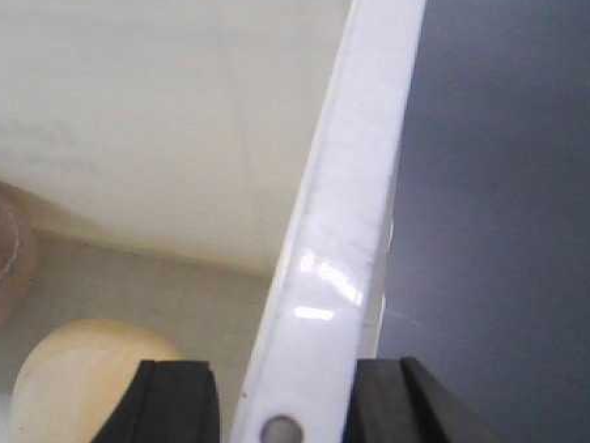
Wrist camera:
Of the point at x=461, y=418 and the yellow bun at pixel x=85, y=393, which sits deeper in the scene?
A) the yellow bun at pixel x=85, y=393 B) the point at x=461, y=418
A
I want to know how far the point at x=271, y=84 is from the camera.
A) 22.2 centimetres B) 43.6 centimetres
A
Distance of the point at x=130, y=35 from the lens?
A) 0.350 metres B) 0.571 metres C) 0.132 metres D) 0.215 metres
D
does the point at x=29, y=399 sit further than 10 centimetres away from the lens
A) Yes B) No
A
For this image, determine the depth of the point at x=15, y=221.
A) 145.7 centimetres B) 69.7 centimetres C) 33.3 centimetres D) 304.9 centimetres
C
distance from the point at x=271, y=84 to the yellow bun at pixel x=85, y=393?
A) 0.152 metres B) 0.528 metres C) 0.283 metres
A
